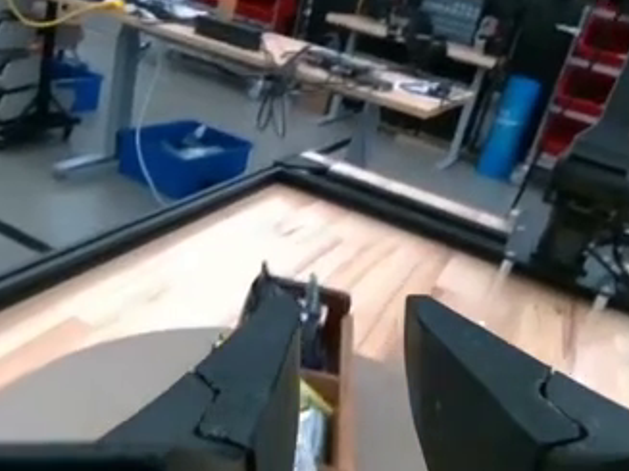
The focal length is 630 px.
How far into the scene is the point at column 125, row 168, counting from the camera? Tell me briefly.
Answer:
Roughly 2899 millimetres from the viewpoint.
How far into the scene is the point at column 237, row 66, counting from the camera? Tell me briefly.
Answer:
Roughly 2302 millimetres from the viewpoint.
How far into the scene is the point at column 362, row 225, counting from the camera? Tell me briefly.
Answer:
Roughly 761 millimetres from the viewpoint.
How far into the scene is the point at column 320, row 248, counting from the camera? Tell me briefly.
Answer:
Roughly 669 millimetres from the viewpoint.
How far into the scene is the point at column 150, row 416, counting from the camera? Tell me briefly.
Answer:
Roughly 65 millimetres from the viewpoint.
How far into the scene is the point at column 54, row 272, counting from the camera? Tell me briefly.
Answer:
Roughly 488 millimetres from the viewpoint.
